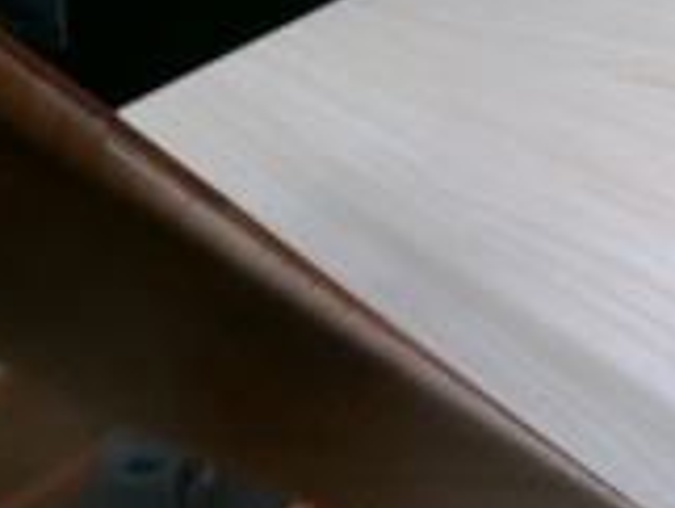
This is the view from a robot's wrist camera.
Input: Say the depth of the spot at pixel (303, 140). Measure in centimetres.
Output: 50.5 centimetres.
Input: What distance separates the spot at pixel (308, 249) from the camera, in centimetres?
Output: 42.0 centimetres.
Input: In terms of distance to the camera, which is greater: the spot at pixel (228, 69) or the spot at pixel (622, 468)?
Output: The spot at pixel (228, 69).
